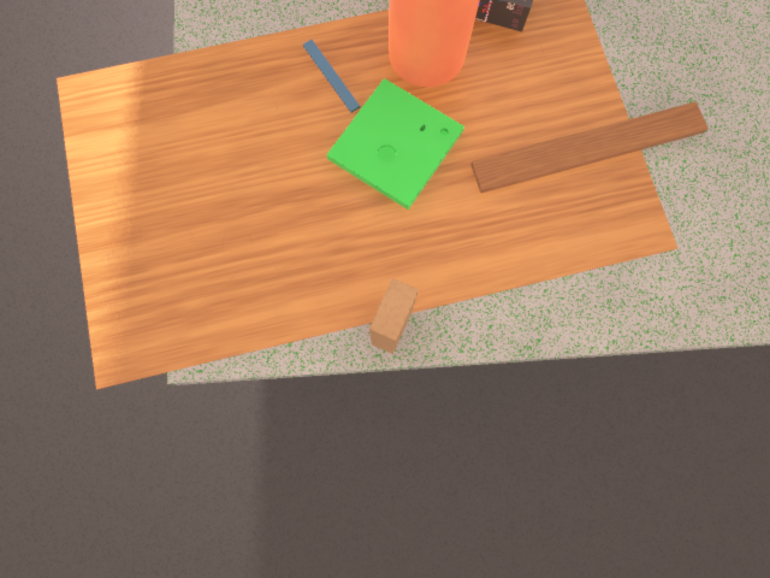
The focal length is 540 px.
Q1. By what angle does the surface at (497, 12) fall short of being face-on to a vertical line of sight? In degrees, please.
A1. 90

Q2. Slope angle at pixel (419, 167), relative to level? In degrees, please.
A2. 0

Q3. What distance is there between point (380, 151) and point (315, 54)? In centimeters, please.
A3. 12

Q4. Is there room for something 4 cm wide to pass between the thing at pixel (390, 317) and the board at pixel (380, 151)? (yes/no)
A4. Yes

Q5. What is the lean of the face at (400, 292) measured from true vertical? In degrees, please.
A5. 90

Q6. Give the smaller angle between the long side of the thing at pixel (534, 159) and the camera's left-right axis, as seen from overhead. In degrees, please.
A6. 16

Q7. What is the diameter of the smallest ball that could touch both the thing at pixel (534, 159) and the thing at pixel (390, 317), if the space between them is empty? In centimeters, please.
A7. 13

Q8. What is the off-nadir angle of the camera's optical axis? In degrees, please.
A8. 13

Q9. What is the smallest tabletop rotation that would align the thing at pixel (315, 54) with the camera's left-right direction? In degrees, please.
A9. 56

